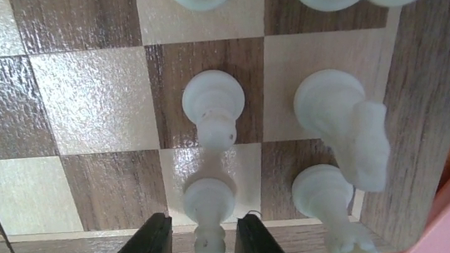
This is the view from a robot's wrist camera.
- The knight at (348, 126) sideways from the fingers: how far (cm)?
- Best guess: 2.9 cm right.
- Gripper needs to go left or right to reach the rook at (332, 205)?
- right
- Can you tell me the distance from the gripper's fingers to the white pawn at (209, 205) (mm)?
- About 8 mm from the white pawn at (209, 205).
